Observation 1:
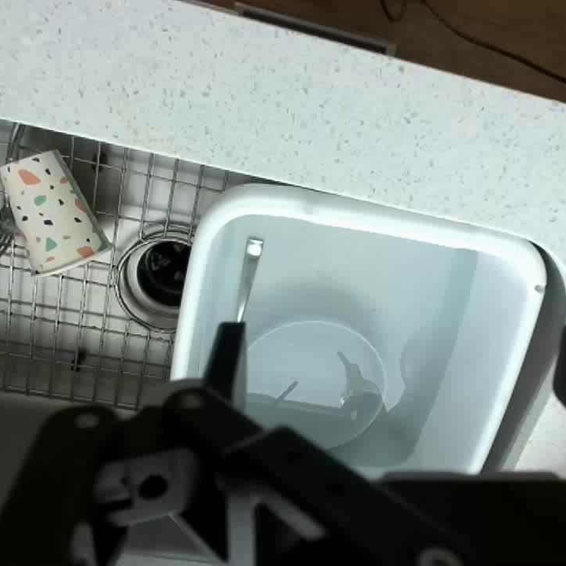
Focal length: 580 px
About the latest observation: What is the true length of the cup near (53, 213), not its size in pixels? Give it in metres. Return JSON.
{"answer_m": 0.113}

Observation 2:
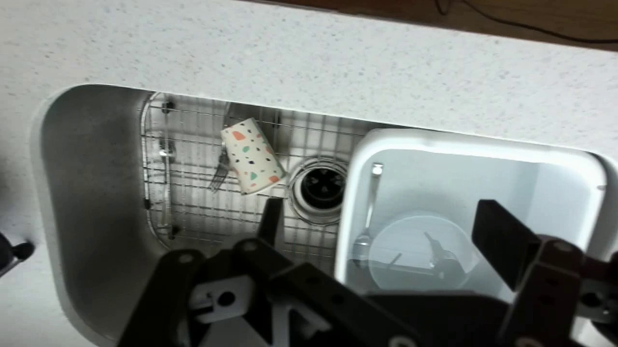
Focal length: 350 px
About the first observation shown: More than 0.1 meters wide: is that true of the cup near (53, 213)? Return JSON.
{"answer": false}

